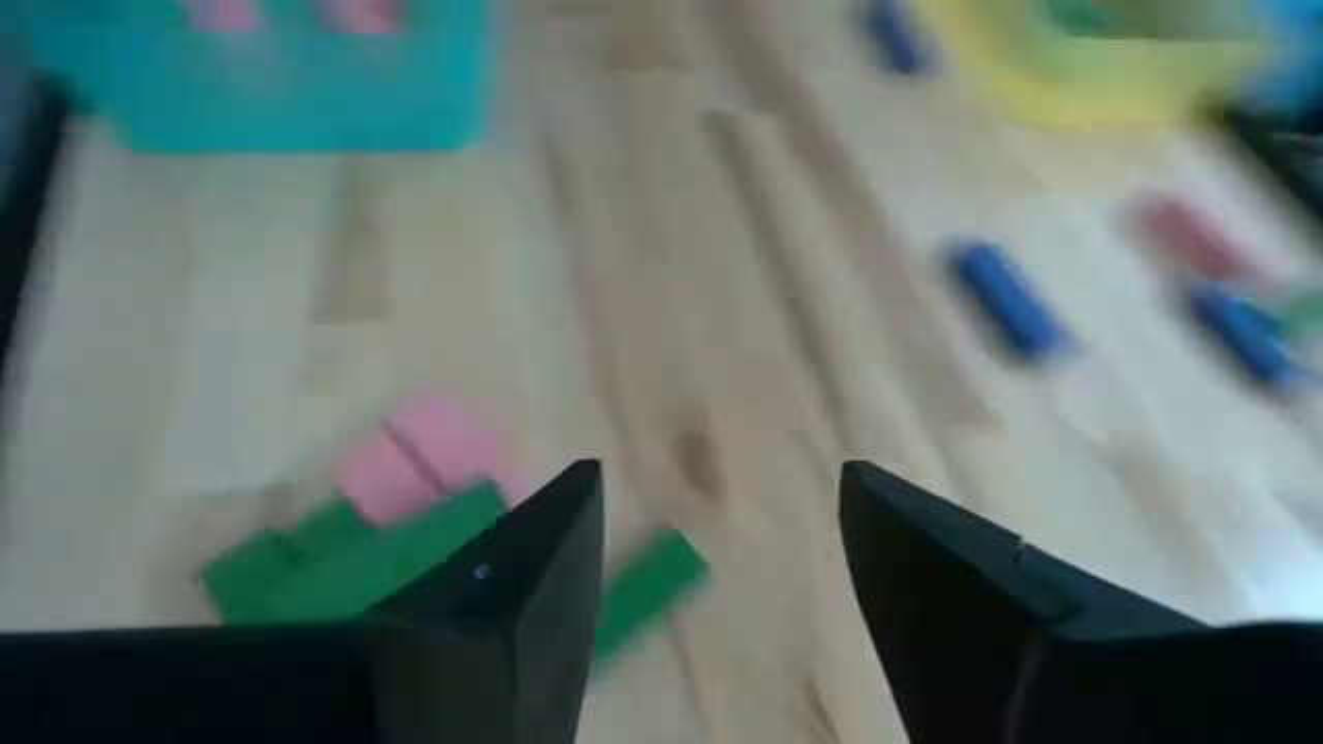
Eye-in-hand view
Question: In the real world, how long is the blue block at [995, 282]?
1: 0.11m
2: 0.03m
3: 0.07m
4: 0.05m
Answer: 3

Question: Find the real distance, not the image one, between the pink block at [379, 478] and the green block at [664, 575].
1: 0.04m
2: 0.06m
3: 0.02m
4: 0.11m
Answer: 4

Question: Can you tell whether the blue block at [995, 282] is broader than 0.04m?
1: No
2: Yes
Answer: 1

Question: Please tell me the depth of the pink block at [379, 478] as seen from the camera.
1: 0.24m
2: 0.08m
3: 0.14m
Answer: 1

